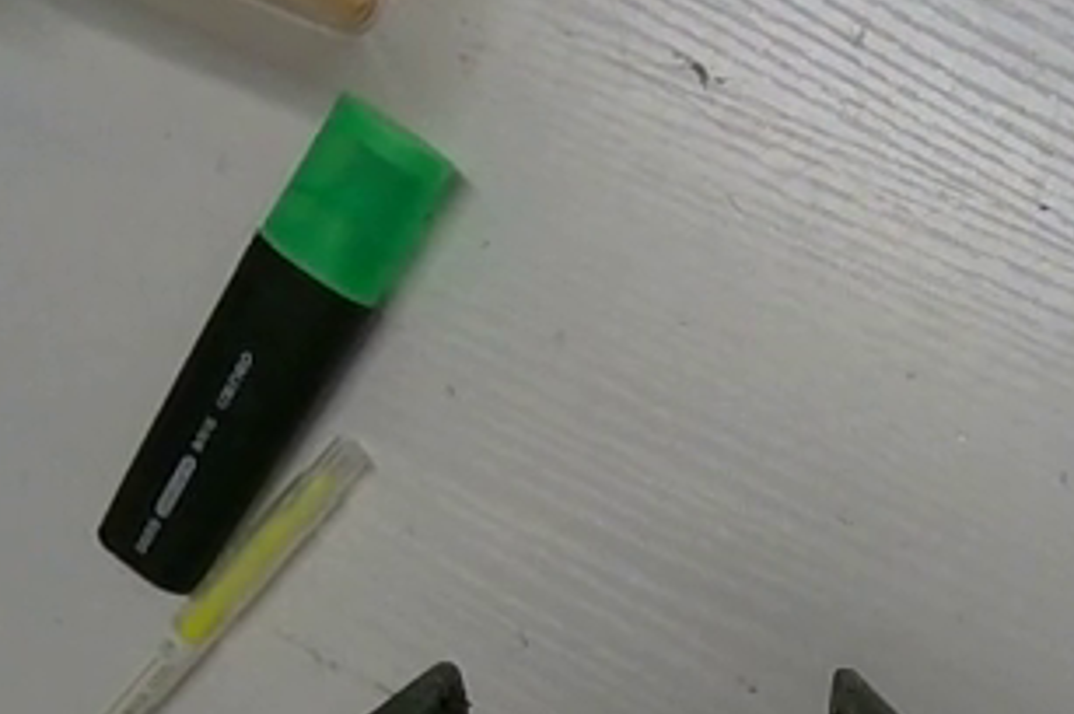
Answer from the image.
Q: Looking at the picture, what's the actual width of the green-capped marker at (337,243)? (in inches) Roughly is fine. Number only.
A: 1
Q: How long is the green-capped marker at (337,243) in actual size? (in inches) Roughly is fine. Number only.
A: 4
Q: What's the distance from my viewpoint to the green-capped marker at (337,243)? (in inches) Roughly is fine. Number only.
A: 10
